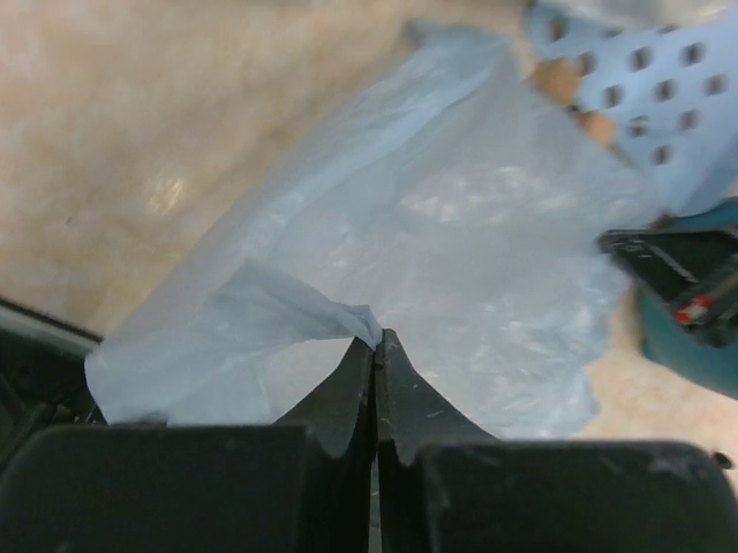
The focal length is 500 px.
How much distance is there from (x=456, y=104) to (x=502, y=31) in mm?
110

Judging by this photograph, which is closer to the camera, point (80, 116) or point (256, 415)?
point (80, 116)

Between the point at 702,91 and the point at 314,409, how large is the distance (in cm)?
55.7

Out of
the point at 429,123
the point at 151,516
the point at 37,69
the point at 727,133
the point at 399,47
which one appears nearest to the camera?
the point at 151,516

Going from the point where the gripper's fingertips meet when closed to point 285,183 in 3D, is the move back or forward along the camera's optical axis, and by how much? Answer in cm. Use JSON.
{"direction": "forward", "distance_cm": 16.4}

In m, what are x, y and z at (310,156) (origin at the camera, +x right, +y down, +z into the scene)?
(-0.037, -0.076, 0.316)

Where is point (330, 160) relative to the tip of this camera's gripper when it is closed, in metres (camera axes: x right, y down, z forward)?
(-0.027, -0.092, 0.165)

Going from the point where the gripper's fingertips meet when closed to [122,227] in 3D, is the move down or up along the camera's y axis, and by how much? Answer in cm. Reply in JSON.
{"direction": "up", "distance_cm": 5.0}

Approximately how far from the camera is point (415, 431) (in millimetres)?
76

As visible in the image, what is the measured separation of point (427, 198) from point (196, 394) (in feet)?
0.686

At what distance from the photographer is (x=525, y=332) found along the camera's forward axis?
40.1 cm

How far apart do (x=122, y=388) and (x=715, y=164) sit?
1.874 feet

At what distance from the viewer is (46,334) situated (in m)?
0.300

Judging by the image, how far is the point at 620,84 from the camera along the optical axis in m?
0.455

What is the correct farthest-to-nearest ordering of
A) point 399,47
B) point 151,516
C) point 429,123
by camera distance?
point 399,47 > point 429,123 > point 151,516

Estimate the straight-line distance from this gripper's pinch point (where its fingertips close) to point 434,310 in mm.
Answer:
237

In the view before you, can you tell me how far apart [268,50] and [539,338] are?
0.297m

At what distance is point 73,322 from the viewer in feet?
1.005

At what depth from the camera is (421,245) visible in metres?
0.375

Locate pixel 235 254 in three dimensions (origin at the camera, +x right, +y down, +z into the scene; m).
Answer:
(-0.082, -0.014, 0.308)

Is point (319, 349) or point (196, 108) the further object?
point (319, 349)

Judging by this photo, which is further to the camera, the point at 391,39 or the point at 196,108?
the point at 391,39

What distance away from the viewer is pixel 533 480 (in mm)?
31

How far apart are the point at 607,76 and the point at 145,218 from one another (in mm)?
409

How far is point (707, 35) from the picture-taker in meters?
0.466

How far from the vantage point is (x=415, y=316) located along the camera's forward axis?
37.8 centimetres

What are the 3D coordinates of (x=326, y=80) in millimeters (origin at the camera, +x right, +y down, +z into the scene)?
(-30, -139, 352)
